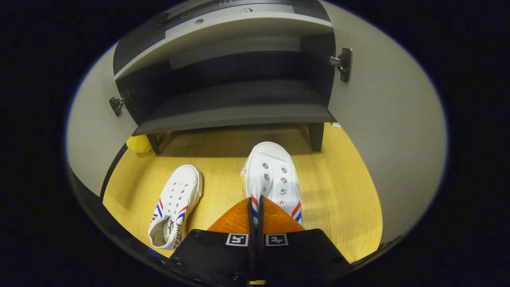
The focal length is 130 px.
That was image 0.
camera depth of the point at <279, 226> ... 80 millimeters
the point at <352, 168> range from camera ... 235 millimeters
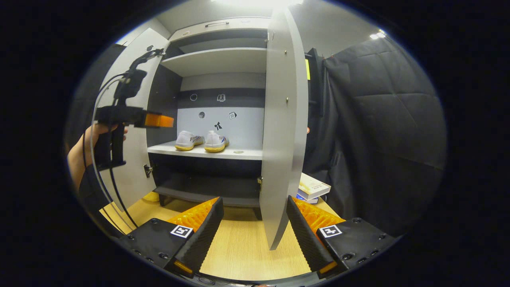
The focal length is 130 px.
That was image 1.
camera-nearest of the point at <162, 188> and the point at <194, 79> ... The point at <162, 188>
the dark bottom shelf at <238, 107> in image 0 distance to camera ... 224 millimeters
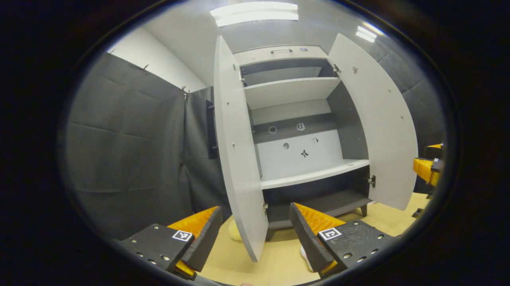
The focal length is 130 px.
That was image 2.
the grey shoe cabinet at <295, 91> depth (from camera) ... 592 millimeters
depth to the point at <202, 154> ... 919 millimeters
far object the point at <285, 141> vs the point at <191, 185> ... The point at <191, 185>
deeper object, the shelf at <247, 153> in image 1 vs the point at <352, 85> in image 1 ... The point at <352, 85> in image 1
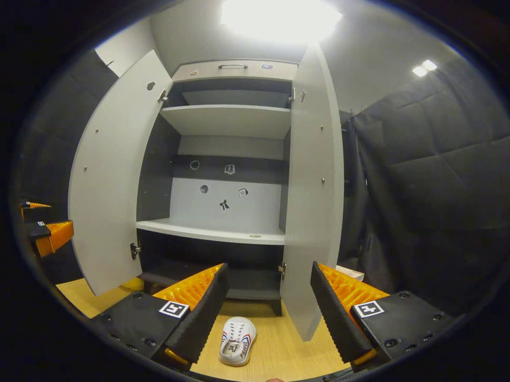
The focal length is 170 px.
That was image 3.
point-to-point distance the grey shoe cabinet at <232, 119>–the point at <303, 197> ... 454 millimeters
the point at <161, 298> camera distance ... 68 millimeters
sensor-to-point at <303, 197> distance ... 317 millimeters
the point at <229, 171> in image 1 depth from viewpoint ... 662 millimeters
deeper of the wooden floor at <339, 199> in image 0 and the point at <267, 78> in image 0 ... The point at <267, 78> in image 0
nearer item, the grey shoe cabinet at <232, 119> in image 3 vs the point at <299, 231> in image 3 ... The point at <299, 231> in image 3
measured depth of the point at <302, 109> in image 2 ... 700 millimeters
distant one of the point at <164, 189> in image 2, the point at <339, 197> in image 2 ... The point at <164, 189> in image 2
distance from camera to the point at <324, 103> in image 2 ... 676 millimeters
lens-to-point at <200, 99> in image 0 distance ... 290 millimeters
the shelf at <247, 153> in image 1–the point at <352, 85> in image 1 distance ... 969 millimeters
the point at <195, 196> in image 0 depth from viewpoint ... 196 millimeters
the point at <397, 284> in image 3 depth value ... 570 millimeters
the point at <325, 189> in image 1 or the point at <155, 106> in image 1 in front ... The point at <155, 106> in image 1
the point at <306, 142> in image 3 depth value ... 319 millimeters
